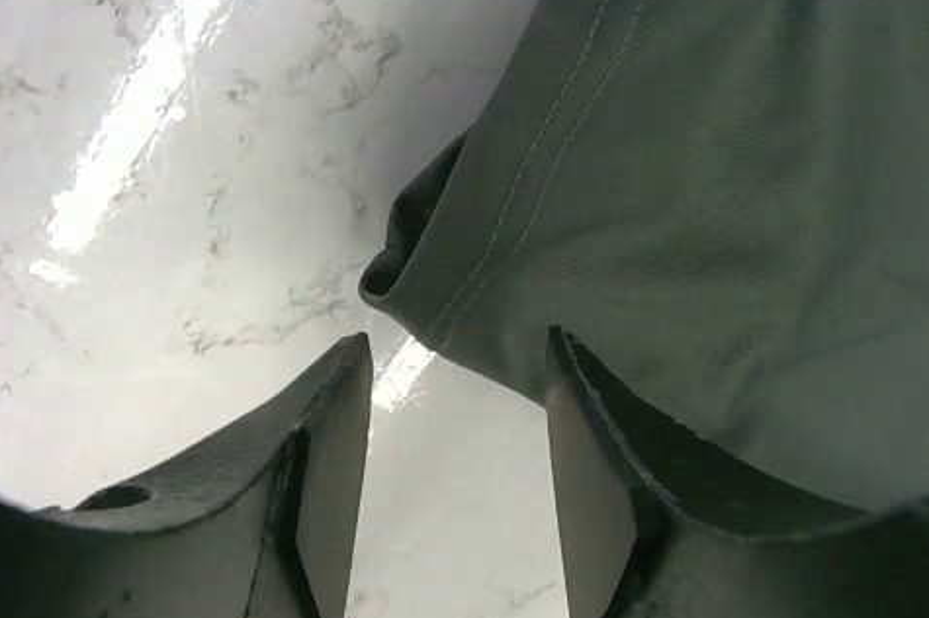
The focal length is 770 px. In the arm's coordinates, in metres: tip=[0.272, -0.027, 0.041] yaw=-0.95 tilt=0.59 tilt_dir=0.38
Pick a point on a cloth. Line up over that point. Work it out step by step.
Cloth: pixel (767, 159)
Going straight down, the gripper lands at: (444, 325)
Gap right in the image ≈ 0.073 m
Gap up in the image ≈ 0.033 m
Image right, in the arm's axes = (cos(yaw), sin(yaw)) = (cos(-0.95), sin(-0.95)) = (0.582, -0.813)
Image up, in the arm's axes = (-sin(yaw), cos(yaw)) = (0.813, 0.582)
Move = gap right · image right + gap up · image up = 0.073 · (0.582, -0.813) + 0.033 · (0.813, 0.582) = (0.069, -0.040) m
Target = tip + move = (0.272, -0.027) + (0.069, -0.040) = (0.341, -0.067) m
Distance to move = √(0.069² + (-0.040)²) = 0.080 m
Lined up to begin with (within 0.02 m)? 0.080 ≥ 0.02, so no
